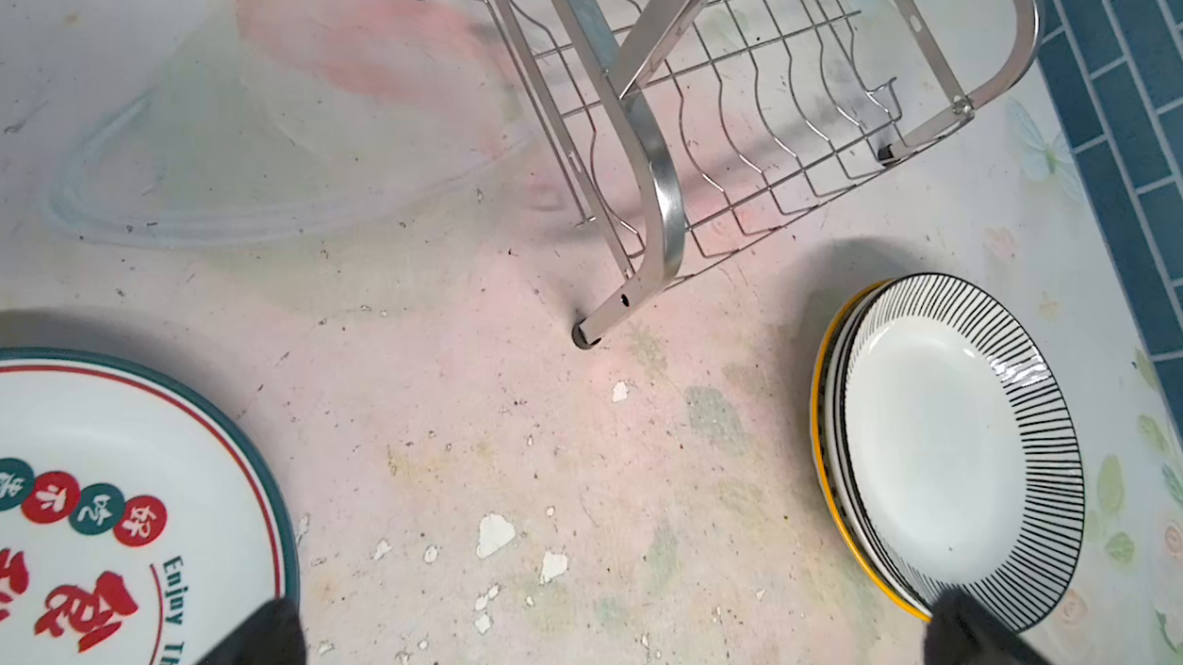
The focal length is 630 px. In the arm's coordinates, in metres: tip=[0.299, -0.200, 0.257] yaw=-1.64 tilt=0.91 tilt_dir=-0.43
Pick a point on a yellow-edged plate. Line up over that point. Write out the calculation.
Yellow-edged plate: at (815, 420)
Where the gripper would land: (402, 532)
Error right in the image ~ 0.223 m
Error up in the image ~ 0.053 m
Image right, in the arm's axes = (cos(yaw), sin(yaw)) = (cos(-1.64), sin(-1.64)) = (-0.069, -0.998)
Image up, in the arm's axes = (-sin(yaw), cos(yaw)) = (0.998, -0.069)
Move = error right * image right + error up * image up = 0.223 * (-0.069, -0.998) + 0.053 * (0.998, -0.069) = (0.038, -0.226) m
New position = tip + move = (0.299, -0.200) + (0.038, -0.226) = (0.337, -0.426) m
Distance to move = sqrt(0.038**2 + (-0.226)**2) = 0.229 m
Lined up before the move (within 0.02 m)? 0.229 >= 0.02, so no
